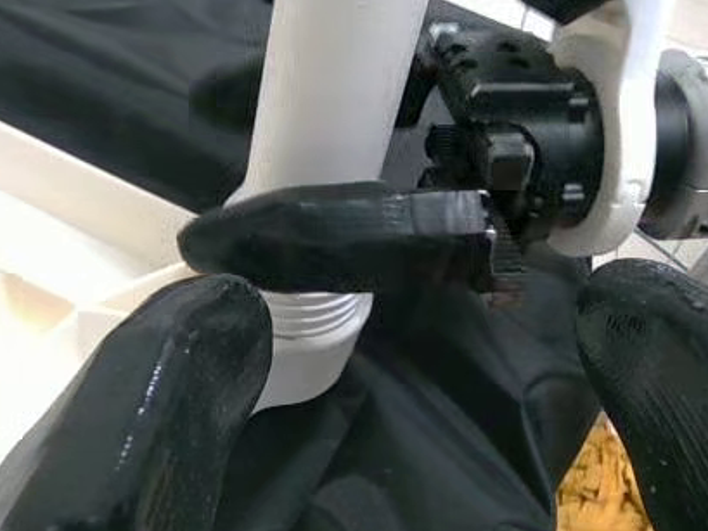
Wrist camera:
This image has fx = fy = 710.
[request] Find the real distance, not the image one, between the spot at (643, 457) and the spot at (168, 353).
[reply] Around 2.2 in.
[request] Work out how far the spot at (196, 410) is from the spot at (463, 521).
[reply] Roughly 5.6 in.
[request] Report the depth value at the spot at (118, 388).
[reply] About 2.6 in from the camera.
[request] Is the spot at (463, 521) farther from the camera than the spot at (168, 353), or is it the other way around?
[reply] That would be the spot at (463, 521).
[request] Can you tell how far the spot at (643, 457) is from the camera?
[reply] It's roughly 3.3 in from the lens.
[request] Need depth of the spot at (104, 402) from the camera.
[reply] I'd estimate 2.5 in.
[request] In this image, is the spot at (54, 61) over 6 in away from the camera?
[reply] Yes.
